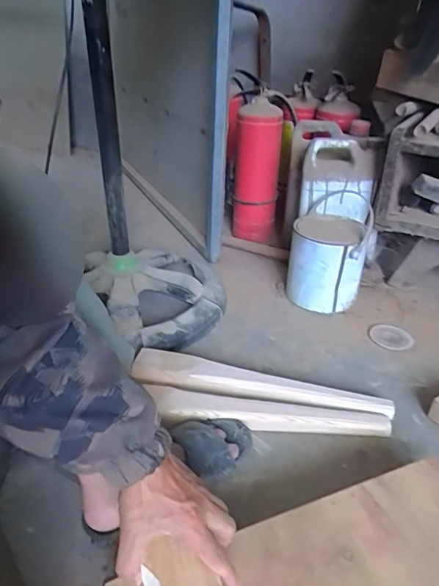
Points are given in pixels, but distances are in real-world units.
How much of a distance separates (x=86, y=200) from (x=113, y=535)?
1.810 meters

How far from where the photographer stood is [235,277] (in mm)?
1128

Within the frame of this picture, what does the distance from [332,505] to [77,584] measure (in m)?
0.322

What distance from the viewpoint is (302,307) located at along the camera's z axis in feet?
3.452

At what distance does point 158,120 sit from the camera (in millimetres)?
1418

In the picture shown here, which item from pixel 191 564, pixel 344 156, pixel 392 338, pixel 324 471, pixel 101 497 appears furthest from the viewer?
pixel 344 156

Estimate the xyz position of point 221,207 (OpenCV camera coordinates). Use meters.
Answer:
(0.005, -0.223, 1.134)

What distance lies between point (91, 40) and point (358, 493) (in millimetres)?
816

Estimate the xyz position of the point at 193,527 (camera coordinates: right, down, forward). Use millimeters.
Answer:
(-25, 223, 414)

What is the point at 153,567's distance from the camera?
40.6cm

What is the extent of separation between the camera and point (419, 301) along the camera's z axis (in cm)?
106.1

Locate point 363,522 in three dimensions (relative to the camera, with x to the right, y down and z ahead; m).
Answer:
(0.174, 0.277, 0.526)

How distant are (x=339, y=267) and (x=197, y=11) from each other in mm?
673

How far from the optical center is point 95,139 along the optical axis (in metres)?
1.939

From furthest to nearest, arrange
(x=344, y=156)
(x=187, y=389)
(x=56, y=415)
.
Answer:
(x=344, y=156) > (x=187, y=389) > (x=56, y=415)

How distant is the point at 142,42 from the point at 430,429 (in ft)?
4.356

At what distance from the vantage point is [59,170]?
210.7 centimetres

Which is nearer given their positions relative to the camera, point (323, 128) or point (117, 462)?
point (117, 462)

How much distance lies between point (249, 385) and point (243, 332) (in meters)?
0.212

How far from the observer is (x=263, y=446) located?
0.703 m

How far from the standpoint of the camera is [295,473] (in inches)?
26.26

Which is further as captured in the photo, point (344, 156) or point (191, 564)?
point (344, 156)

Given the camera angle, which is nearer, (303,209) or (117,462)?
(117,462)
